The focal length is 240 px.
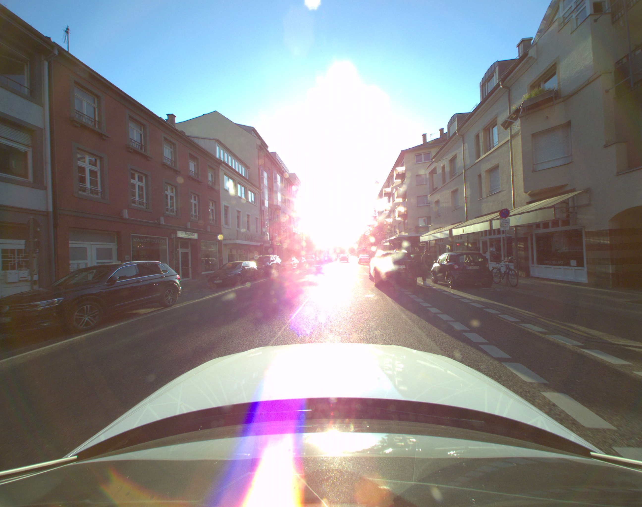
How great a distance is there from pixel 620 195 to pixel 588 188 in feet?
3.61

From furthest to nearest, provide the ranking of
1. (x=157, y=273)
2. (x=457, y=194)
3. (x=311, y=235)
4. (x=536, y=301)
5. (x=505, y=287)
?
(x=311, y=235) > (x=457, y=194) > (x=505, y=287) > (x=157, y=273) > (x=536, y=301)

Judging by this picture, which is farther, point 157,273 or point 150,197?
point 150,197

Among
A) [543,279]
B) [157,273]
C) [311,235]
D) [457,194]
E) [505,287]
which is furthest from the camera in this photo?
[311,235]

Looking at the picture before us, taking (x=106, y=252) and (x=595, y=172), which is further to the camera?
(x=106, y=252)

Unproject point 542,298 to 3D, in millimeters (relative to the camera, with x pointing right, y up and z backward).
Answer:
(6665, -1417, -7393)

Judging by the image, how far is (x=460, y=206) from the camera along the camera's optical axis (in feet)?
62.6

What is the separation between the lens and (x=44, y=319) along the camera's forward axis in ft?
17.1

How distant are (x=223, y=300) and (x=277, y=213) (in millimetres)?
30305

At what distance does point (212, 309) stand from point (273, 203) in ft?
98.4

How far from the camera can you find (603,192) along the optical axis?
8479mm

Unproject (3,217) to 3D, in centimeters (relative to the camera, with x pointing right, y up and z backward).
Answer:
(-1031, 110, -770)

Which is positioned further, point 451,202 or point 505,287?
point 451,202

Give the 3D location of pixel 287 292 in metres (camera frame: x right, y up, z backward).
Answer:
(-1.58, -1.67, -9.97)

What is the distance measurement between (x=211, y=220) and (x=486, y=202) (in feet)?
66.5

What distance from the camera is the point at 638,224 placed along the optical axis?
27.9 ft

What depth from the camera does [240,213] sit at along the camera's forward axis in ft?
82.1

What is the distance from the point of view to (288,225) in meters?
39.2

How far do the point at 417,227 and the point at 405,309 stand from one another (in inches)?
1208

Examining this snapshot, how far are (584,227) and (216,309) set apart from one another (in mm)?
13756

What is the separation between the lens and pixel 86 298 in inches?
230

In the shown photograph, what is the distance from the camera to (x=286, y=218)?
4353cm

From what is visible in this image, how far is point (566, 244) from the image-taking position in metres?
12.4
